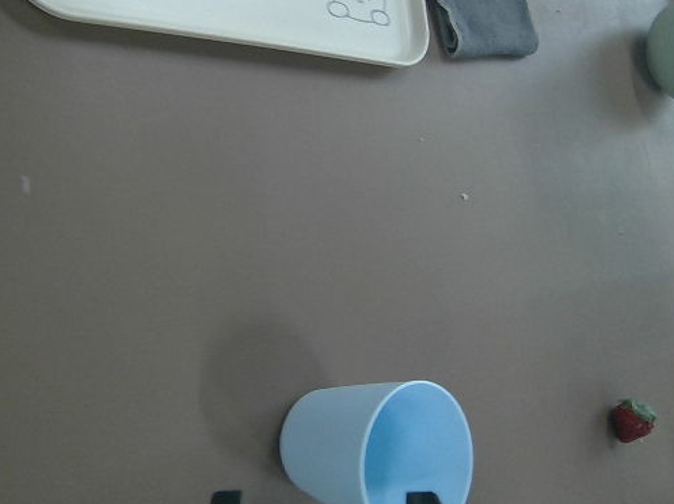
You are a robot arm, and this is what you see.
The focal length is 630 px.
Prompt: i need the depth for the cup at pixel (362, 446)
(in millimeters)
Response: about 289mm

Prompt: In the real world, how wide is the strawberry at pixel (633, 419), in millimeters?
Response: about 33mm

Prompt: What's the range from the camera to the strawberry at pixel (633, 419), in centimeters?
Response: about 52cm

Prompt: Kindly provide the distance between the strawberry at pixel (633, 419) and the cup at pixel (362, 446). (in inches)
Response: about 14in

